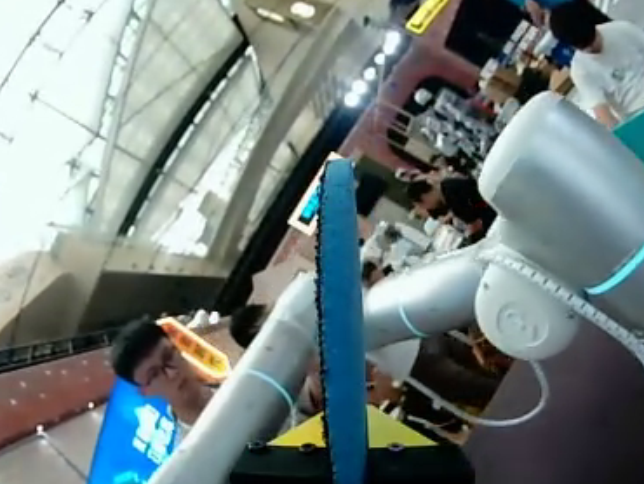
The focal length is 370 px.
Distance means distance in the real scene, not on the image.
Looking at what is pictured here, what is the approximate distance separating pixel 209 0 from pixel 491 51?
15.540 feet

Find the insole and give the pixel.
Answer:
(338,317)

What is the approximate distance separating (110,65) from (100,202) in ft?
6.339

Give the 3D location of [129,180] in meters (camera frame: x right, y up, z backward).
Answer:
(-2.915, 0.976, -4.970)

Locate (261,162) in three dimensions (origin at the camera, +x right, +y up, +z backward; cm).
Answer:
(-115.6, 151.9, -686.0)

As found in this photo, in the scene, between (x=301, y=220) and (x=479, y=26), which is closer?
(x=479, y=26)

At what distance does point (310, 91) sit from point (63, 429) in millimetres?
6532

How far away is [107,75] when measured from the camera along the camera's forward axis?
12.192ft

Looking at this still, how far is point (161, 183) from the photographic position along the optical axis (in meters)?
5.536

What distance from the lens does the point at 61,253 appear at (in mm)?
4093

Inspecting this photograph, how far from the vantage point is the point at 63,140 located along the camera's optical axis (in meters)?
3.569

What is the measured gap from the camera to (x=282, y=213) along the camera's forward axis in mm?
7598

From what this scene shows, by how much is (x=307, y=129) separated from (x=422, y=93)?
10.852 ft

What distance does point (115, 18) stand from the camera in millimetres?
3318

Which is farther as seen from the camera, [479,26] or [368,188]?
[368,188]

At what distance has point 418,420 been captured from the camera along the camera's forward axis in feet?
7.694

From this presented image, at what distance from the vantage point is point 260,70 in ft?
20.704

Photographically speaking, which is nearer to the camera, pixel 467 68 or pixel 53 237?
pixel 53 237
